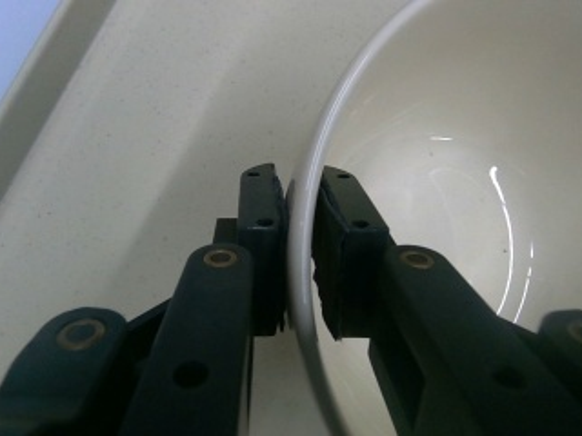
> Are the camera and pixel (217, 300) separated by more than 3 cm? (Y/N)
Y
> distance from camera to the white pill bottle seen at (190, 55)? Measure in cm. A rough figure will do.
white pill bottle not visible
